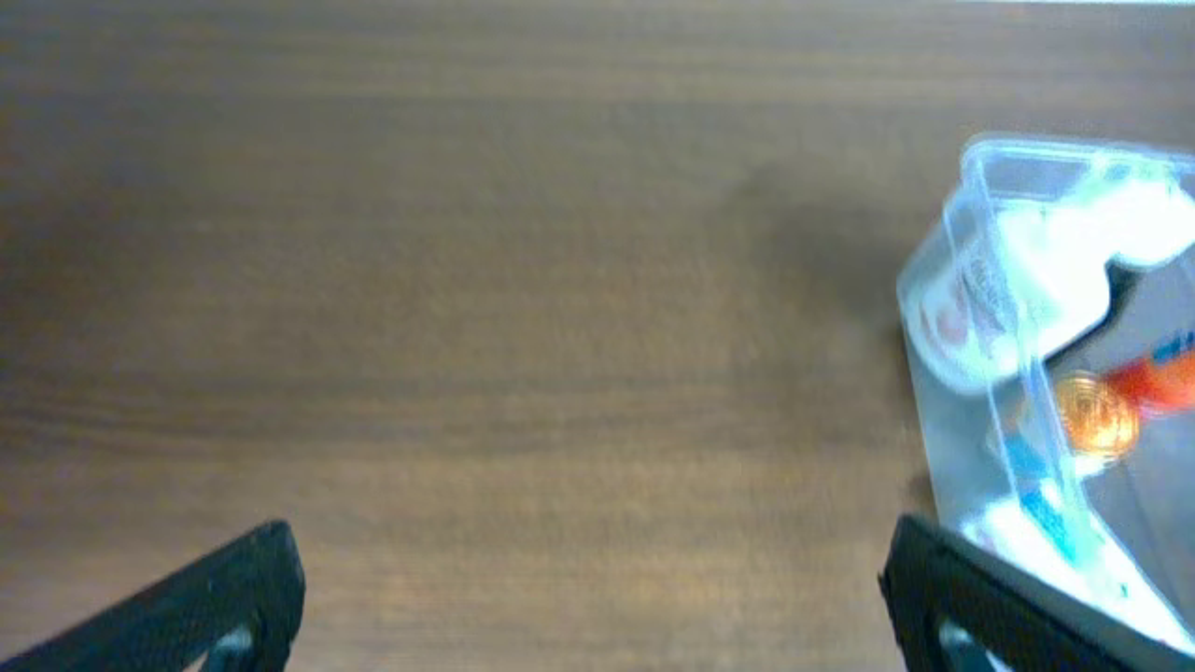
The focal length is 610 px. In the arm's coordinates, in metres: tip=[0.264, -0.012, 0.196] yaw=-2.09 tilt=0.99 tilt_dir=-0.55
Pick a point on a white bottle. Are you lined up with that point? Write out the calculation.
White bottle: pixel (1022, 286)
Going straight down, the gripper lands at: (579, 644)
Error right in the picture ≈ 0.194 m
Error up in the picture ≈ 0.138 m
Picture right, in the arm's axes = (cos(yaw), sin(yaw)) = (cos(-2.09), sin(-2.09)) = (-0.496, -0.868)
Picture up, in the arm's axes = (-sin(yaw), cos(yaw)) = (0.868, -0.496)
Move = error right × picture right + error up × picture up = 0.194 × (-0.496, -0.868) + 0.138 × (0.868, -0.496) = (0.024, -0.237) m
New position = tip + move = (0.264, -0.012) + (0.024, -0.237) = (0.288, -0.249) m
Length of the move = √(0.024² + (-0.237)²) = 0.238 m
Lined up (within 0.02 m)? 0.238 ≥ 0.02, so no
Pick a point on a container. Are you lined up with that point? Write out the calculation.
Container: pixel (1068, 215)
Going straight down, the gripper lands at: (579, 644)
Error right in the picture ≈ 0.207 m
Error up in the picture ≈ 0.158 m
Picture right, in the arm's axes = (cos(yaw), sin(yaw)) = (cos(-2.09), sin(-2.09)) = (-0.496, -0.868)
Picture up, in the arm's axes = (-sin(yaw), cos(yaw)) = (0.868, -0.496)
Move = error right × picture right + error up × picture up = 0.207 × (-0.496, -0.868) + 0.158 × (0.868, -0.496) = (0.034, -0.258) m
New position = tip + move = (0.264, -0.012) + (0.034, -0.258) = (0.298, -0.270) m
Length of the move = √(0.034² + (-0.258)²) = 0.260 m
Lined up (within 0.02 m)? 0.260 ≥ 0.02, so no
